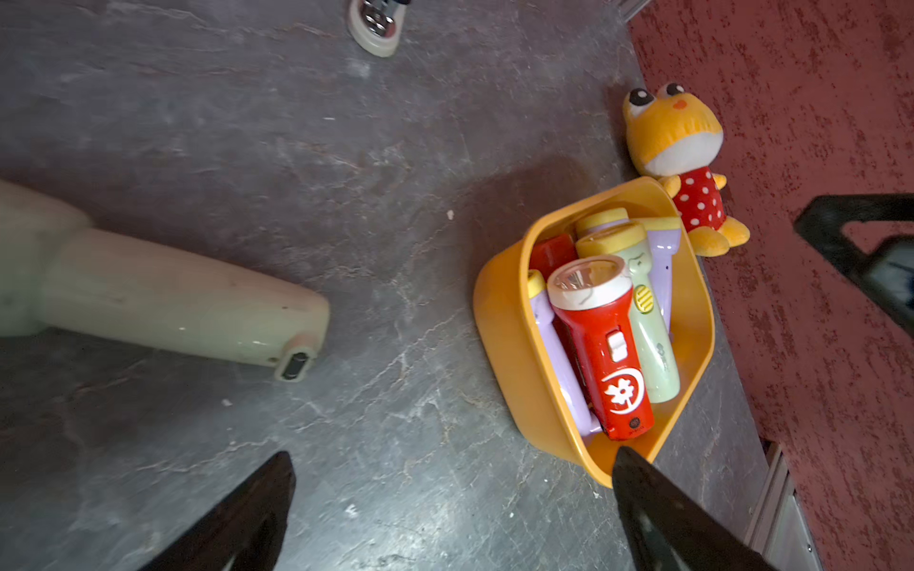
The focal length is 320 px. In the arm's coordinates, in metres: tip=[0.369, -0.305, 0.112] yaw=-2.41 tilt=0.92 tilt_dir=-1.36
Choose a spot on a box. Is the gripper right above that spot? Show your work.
Box: at (499, 317)
Where the gripper would land: (353, 429)
Offset right in the picture ≈ 0.074 m
Offset up in the picture ≈ 0.059 m
Picture right, in the arm's axes = (cos(yaw), sin(yaw)) = (cos(-2.41), sin(-2.41)) = (-0.744, -0.668)
Picture up, in the arm's axes = (-sin(yaw), cos(yaw)) = (0.668, -0.744)
Move = offset right × picture right + offset up × picture up = 0.074 × (-0.744, -0.668) + 0.059 × (0.668, -0.744) = (-0.016, -0.093) m
Target = tip + move = (0.369, -0.305) + (-0.016, -0.093) = (0.353, -0.398) m
Distance to move = √((-0.016)² + (-0.093)²) = 0.094 m
Lined up (within 0.02 m)? 0.094 ≥ 0.02, so no
